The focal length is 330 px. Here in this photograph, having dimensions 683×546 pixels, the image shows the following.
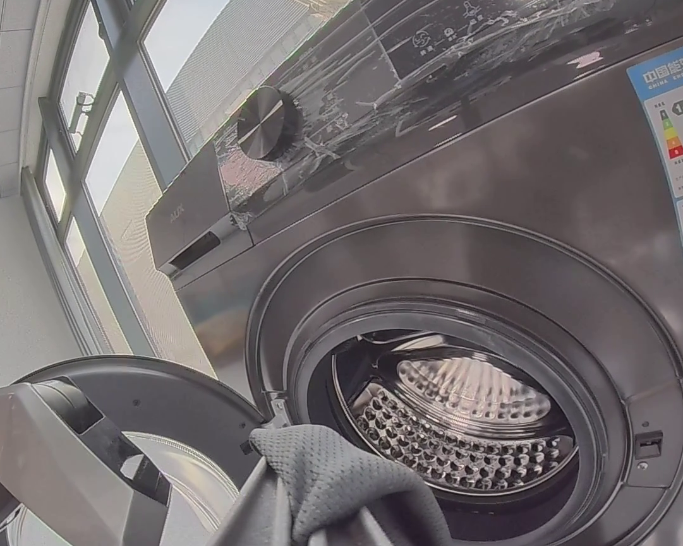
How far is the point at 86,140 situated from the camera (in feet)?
5.964

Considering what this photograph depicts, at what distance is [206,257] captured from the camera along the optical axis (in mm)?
363

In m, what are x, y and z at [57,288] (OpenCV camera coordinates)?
(-3.115, 0.168, 2.794)

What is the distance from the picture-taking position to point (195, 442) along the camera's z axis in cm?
33.1

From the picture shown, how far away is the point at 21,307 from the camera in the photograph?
2473 millimetres

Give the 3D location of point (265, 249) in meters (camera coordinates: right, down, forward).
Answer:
(-0.072, -0.023, 0.306)

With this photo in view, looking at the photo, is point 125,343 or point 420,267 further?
point 125,343

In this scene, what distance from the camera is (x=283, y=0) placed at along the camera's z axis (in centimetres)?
88.0

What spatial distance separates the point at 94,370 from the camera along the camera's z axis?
0.949 ft

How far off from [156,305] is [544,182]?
2273 millimetres

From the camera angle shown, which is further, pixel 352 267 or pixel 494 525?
pixel 494 525

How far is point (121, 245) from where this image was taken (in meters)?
2.049

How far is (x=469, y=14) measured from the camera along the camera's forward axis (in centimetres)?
15.5

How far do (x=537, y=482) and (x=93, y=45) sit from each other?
2708mm

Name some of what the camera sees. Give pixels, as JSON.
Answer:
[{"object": "cloth", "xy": [345, 476]}]

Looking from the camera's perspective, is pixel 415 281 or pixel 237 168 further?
pixel 237 168

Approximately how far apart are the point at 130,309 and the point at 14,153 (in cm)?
230.4

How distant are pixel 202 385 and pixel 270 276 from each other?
164mm
